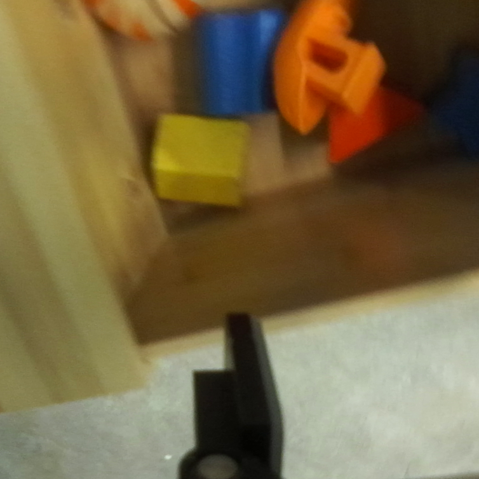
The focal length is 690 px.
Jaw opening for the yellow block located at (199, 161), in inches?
About 1.7 inches, judging by the image.
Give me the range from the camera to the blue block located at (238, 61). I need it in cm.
About 28.0 centimeters from the camera.
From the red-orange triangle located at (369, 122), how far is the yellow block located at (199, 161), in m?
0.075 meters
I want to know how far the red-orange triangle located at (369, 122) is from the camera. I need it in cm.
Estimated at 29.7 centimeters.
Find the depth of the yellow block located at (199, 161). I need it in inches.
It's 11.9 inches away.
